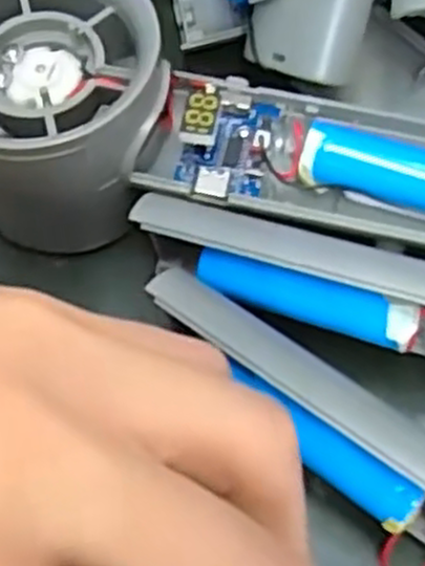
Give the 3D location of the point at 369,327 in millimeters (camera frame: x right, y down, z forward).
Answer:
(35, 9, 182)

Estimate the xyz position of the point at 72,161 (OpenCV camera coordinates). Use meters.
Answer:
(-0.030, -0.026, 0.173)

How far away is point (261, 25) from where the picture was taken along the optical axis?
0.214 m

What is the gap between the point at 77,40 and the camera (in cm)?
18.9

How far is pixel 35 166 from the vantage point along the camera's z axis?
0.565 ft

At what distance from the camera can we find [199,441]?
0.129 m

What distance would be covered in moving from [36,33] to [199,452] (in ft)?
0.373

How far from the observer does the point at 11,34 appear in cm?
18.9

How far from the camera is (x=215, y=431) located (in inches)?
5.14

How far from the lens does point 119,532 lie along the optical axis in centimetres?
11.2

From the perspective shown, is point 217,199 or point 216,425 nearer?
point 216,425

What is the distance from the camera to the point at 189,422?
0.129 meters

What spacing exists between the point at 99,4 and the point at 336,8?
0.063m

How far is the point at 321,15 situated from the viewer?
0.676 feet

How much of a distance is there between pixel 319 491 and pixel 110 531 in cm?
9.3

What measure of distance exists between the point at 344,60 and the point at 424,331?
75 millimetres

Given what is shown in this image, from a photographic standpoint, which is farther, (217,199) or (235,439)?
(217,199)

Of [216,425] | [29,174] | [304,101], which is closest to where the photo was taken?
[216,425]

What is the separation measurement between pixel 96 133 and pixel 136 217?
23mm

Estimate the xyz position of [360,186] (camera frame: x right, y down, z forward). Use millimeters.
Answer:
(35, -23, 189)

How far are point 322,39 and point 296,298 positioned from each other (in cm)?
7.2

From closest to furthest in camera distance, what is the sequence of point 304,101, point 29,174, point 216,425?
point 216,425
point 29,174
point 304,101

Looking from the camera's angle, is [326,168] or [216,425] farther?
[326,168]
